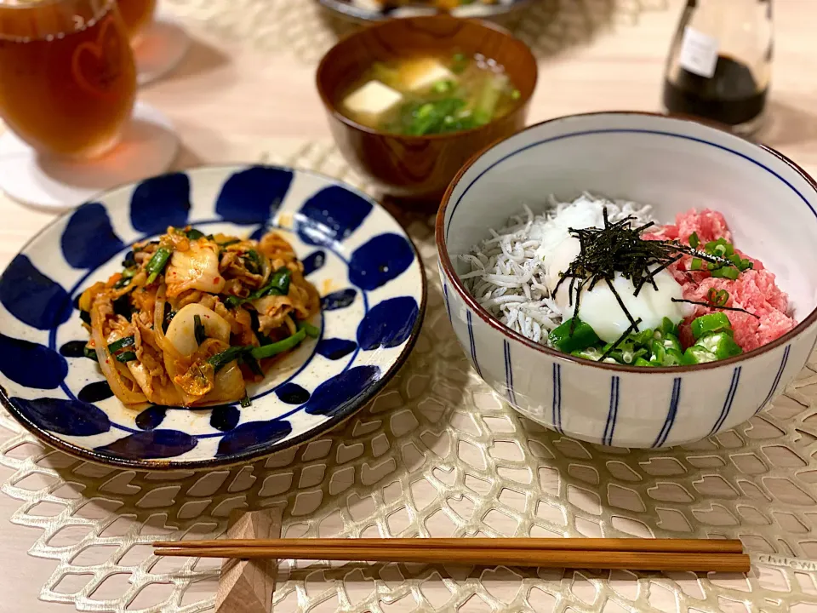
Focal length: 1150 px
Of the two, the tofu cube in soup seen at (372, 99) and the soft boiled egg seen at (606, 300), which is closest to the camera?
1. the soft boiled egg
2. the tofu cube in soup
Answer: 1
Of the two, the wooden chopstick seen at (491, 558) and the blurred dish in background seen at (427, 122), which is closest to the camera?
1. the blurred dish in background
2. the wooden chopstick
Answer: 2
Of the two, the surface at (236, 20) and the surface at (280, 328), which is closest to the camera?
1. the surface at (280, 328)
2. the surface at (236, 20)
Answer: 1
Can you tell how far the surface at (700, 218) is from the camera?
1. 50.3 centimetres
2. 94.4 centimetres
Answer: 1
